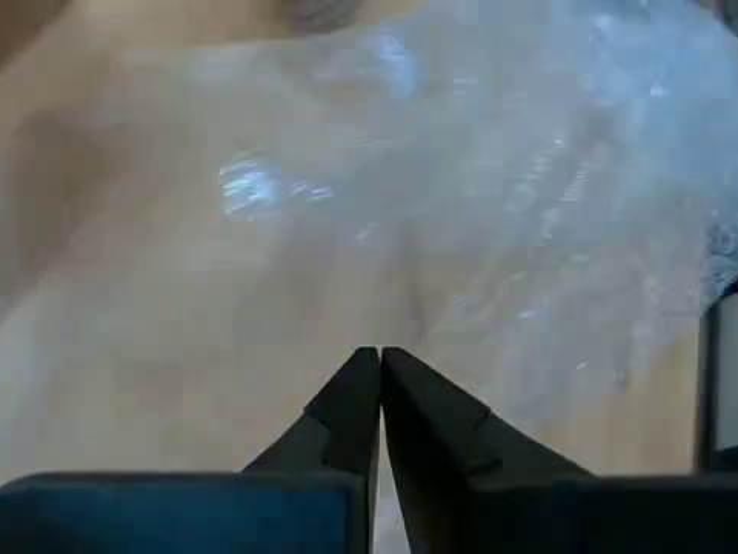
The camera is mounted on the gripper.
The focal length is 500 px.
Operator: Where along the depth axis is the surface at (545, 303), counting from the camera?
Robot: 320 mm.
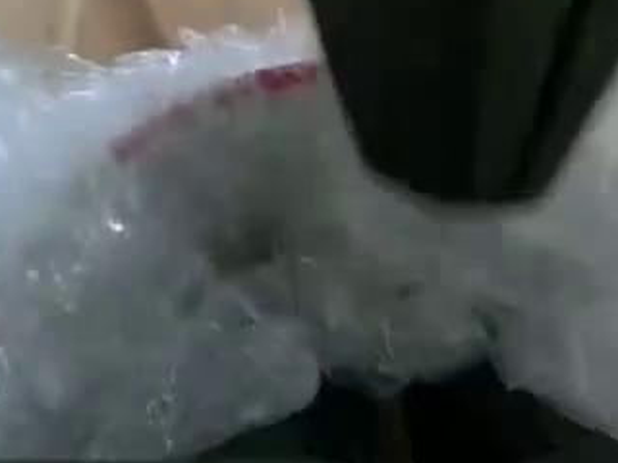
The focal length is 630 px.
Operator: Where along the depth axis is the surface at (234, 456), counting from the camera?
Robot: 58 mm.
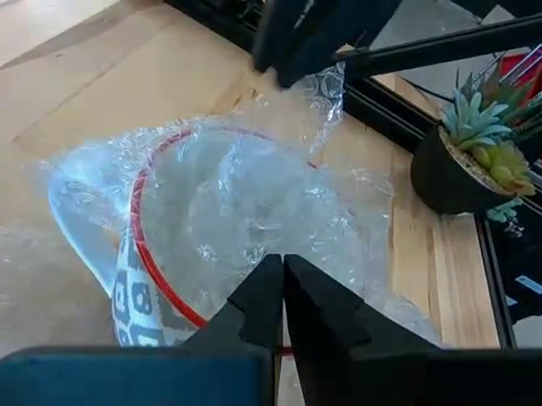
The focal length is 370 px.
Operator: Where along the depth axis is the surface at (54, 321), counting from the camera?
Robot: 167 mm.
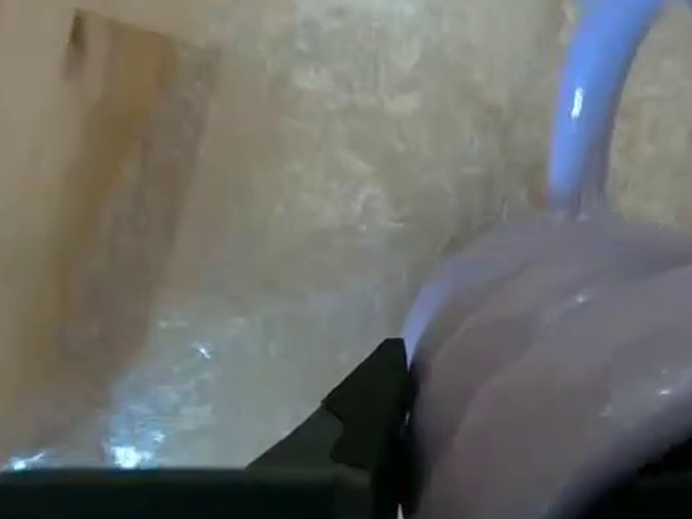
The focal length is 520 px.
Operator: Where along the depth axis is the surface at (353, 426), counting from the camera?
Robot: 67 mm.
